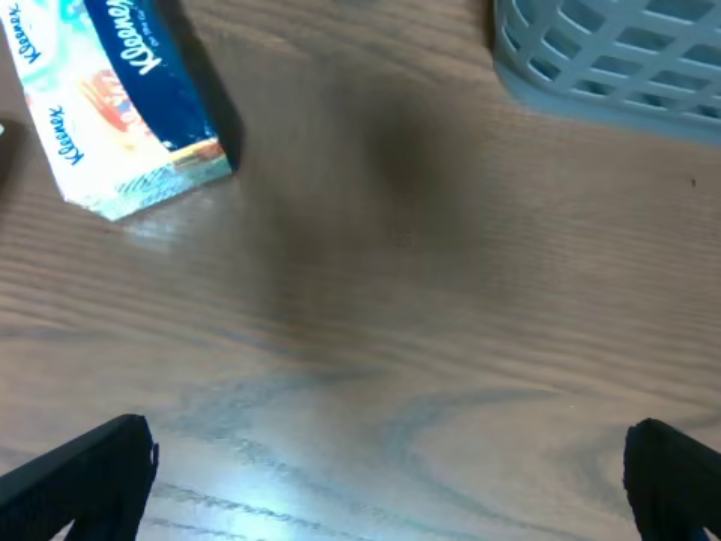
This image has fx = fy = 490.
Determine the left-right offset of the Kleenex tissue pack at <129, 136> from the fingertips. left by 11.9 cm
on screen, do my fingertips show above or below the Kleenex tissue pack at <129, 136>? below
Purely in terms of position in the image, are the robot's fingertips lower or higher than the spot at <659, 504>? higher
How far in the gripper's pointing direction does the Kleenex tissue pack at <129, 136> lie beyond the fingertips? 15.8 cm
